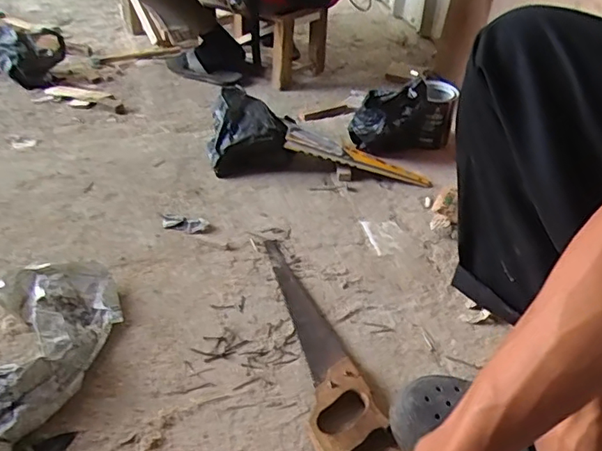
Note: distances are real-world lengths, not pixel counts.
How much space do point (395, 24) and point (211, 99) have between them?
1.110 metres

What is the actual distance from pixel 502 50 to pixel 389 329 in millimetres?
485

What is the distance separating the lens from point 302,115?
1.405 metres

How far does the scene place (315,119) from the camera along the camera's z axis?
4.497 ft

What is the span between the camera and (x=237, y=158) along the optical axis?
3.580 ft

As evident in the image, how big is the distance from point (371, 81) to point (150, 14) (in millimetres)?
685

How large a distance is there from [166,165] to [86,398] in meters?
0.543

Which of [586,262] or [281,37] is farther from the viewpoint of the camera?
[281,37]

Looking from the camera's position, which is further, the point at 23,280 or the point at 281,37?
the point at 281,37

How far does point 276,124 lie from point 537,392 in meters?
0.872

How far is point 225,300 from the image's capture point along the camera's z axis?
2.740 feet

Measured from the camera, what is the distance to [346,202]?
1.057 metres

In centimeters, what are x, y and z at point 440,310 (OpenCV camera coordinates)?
(21.9, 13.2, 83.6)

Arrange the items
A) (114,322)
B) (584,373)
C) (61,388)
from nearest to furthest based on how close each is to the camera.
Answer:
1. (584,373)
2. (61,388)
3. (114,322)

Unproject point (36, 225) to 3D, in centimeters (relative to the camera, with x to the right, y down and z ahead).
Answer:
(-46.4, 0.1, 96.3)

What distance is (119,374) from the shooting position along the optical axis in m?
0.725

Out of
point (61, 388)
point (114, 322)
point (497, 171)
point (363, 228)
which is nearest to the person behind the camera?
point (497, 171)

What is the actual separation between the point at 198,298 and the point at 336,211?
0.334m

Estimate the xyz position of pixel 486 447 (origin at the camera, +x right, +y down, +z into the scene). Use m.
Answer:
(0.118, 0.142, 0.340)

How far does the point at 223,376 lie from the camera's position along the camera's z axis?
2.383ft

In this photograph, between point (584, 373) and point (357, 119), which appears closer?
point (584, 373)

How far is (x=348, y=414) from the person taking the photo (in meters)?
0.667

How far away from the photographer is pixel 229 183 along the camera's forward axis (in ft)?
3.576
